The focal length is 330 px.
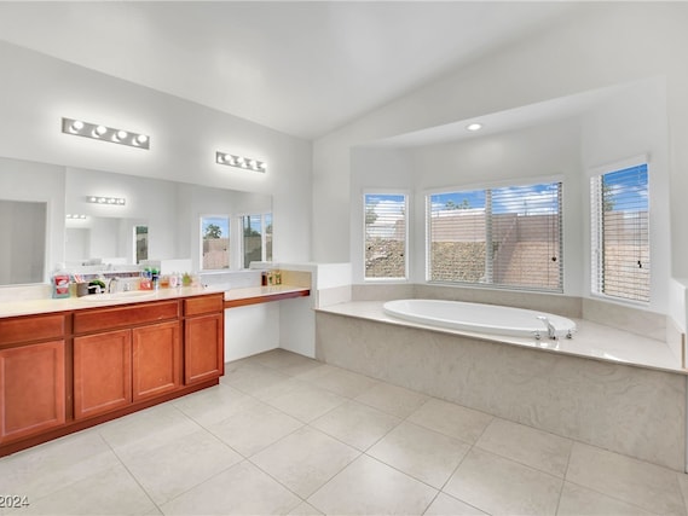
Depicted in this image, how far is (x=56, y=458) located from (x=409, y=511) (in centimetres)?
210

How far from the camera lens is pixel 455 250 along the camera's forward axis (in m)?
4.02

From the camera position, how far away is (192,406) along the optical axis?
2.70m

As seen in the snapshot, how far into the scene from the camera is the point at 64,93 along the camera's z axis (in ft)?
8.51

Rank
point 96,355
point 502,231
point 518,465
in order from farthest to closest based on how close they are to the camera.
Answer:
point 502,231
point 96,355
point 518,465

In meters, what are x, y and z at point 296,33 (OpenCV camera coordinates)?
(-0.36, -1.74, 2.59)

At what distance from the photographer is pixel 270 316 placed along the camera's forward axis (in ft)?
13.5

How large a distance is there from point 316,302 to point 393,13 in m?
2.76

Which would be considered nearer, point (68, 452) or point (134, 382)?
point (68, 452)

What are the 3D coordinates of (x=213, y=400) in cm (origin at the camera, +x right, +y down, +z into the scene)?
(-109, 119, 281)

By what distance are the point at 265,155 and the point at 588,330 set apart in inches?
146

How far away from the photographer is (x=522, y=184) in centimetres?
351

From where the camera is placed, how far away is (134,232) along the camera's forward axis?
302 cm

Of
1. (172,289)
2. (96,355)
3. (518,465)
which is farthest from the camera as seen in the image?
(172,289)

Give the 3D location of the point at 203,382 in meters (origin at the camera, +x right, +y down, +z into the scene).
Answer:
(-1.24, 1.10, 2.97)

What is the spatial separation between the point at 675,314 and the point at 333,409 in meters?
2.47

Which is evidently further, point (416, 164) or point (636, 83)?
point (416, 164)

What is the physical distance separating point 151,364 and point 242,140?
2.48m

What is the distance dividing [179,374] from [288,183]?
2515 millimetres

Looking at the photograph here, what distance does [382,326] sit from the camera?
3.21m

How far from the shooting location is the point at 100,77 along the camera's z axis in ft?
9.04

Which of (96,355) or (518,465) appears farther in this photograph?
(96,355)

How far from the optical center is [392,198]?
428 centimetres
